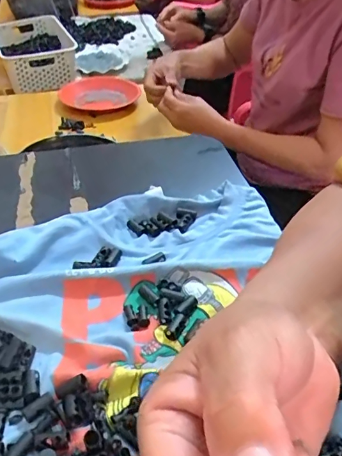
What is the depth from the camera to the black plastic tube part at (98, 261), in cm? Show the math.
Edges: (73, 262), (119, 260)
True span parallel to the image plane ≈ 3.7 cm
Span in pixels = √((119 - 73)² + (262 - 260)²) = 46 px
Focal length ≈ 430 px
Distance from the camera = focal length × true span / span in pixels = 430 × 3.7 / 46 = 34.6 cm
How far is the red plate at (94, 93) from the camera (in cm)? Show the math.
Edges: (57, 93), (141, 93)
True span parallel to the image plane ≈ 21.1 cm
Span in pixels = 141 - 57 = 84 px
Distance from the camera = focal length × true span / span in pixels = 430 × 21.1 / 84 = 108.0 cm
